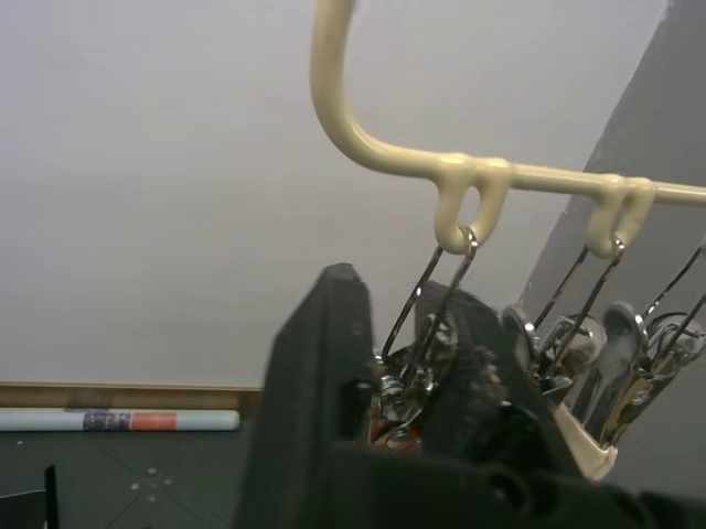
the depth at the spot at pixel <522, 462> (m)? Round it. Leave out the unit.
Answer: 0.07
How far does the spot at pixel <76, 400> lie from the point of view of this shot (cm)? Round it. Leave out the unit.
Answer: 93
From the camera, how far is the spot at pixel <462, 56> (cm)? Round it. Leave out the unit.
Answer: 77
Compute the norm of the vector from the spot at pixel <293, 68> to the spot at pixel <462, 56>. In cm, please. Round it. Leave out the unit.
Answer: 30
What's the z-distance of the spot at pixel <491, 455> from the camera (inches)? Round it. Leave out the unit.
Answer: 3
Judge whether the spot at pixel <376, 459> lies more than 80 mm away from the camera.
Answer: No
